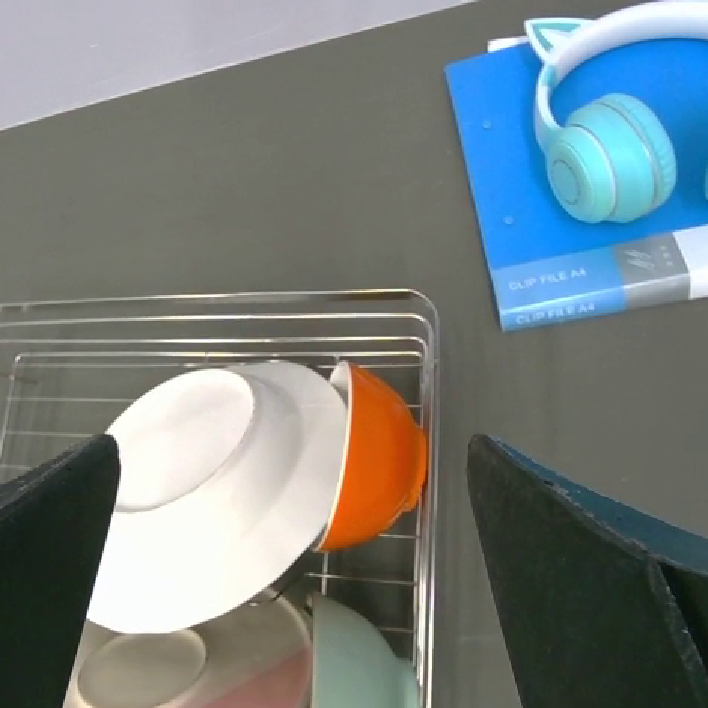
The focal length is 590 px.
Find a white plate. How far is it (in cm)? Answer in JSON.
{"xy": [210, 490], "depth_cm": 31.5}
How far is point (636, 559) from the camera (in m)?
0.076
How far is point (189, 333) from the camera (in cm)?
51.4
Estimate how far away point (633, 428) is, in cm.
39.9
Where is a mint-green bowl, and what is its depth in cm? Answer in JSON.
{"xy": [353, 671], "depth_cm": 30.0}
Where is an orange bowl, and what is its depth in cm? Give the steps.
Position in the image: (375, 452)
Endpoints: (369, 539), (391, 387)
Span in the image = √((391 − 369)² + (539 − 387)²) = 154 px
Actual span ≈ 9.0 cm
Distance from the camera = focal length × actual span ÷ span in the image = 590 × 9.0 ÷ 154 = 34.5 cm
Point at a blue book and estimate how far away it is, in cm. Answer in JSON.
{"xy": [514, 169], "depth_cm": 45.7}
